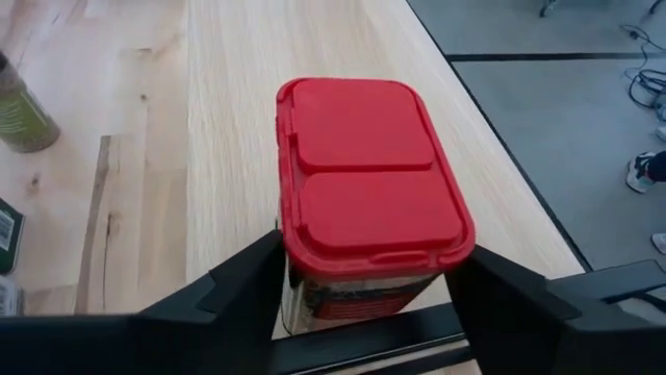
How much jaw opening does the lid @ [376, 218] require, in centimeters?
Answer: 4.3
